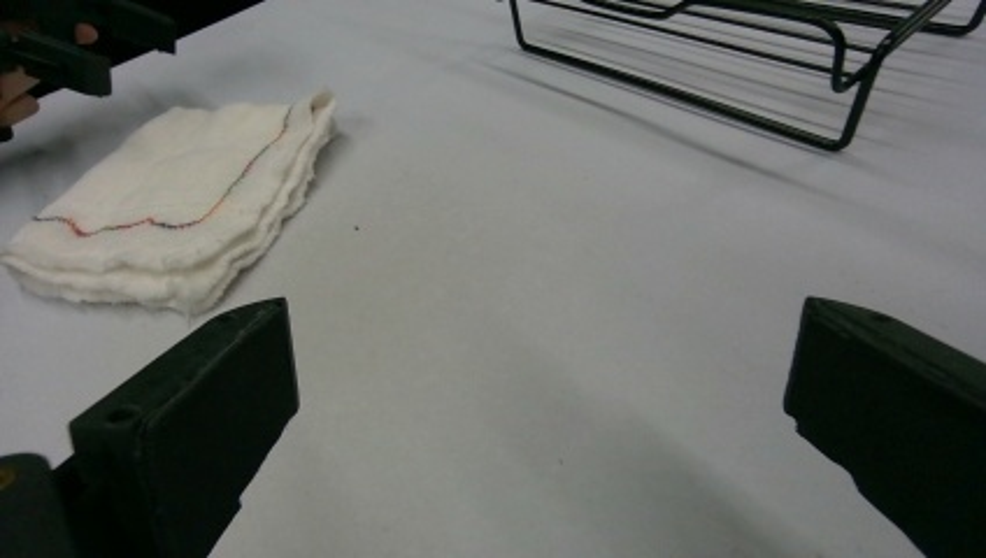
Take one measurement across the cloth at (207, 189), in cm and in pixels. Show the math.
Actual size ~ 15.6 cm
Edges: (76, 301), (320, 93)
Apparent size = sqrt((320 - 76)**2 + (301 - 93)**2) = 321 px
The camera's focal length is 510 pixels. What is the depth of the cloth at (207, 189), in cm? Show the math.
Depth = focal length * actual size / apparent size = 510 * 15.6 / 321 = 24.8 cm
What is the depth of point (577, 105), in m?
0.26
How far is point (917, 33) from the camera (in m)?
0.24
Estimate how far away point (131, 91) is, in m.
0.42
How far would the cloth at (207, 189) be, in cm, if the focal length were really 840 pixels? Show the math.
Depth = focal length * actual size / apparent size = 840 * 15.6 / 321 = 40.8 cm
